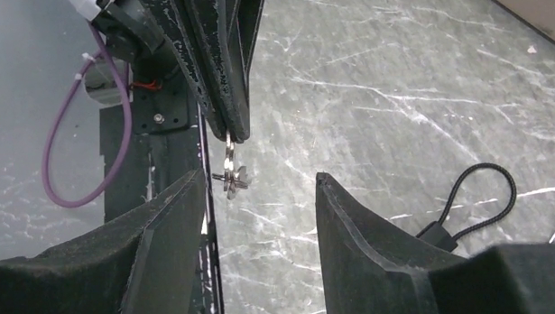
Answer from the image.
estimated 3D distance, point x=382, y=193 to point x=504, y=115:
18.5 centimeters
depth to point x=513, y=264:
3.3 centimeters
farther object (point x=504, y=115 | point x=156, y=253):
point x=504, y=115
distance point x=184, y=39 to point x=513, y=264:
12.2 centimeters
straight-line distance point x=156, y=253 to point x=511, y=237:
44.2 centimeters
deeper object, point x=511, y=237 vs point x=412, y=69:
point x=412, y=69
point x=184, y=39 camera range:
13.2 centimeters
